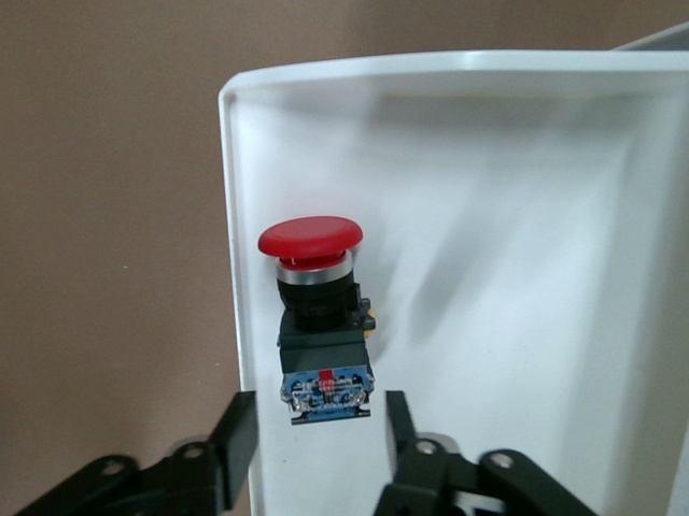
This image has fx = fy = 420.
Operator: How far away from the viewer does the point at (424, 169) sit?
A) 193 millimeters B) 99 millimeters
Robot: A) 193 millimeters
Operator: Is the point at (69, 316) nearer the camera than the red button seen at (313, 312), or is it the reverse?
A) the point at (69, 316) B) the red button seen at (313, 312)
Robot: B) the red button seen at (313, 312)
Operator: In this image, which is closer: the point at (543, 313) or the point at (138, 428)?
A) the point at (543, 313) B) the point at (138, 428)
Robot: A) the point at (543, 313)
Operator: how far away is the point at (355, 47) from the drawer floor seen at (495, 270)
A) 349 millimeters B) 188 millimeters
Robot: B) 188 millimeters
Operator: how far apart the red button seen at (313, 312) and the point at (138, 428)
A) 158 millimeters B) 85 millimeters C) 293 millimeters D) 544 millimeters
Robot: C) 293 millimeters
